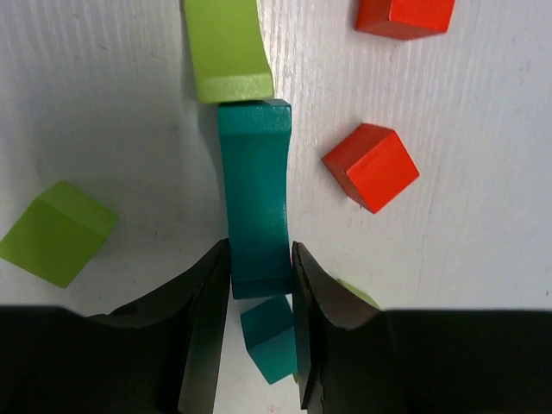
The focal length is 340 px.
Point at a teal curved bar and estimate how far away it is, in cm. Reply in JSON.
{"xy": [254, 128], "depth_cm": 11.1}
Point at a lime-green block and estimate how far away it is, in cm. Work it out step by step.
Pixel: (62, 228)
Edges: (28, 271), (88, 197)
Size in pixels = sqrt((88 - 28)^2 + (271 - 197)^2) = 95 px
Physical size: about 3.2 cm
Depth = focal length * physical size / size in pixels = 340 * 3.2 / 95 = 11.5 cm
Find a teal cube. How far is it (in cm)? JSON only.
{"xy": [267, 325], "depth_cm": 15.4}
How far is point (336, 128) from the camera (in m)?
0.147
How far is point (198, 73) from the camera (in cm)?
10.7
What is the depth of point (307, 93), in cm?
13.9
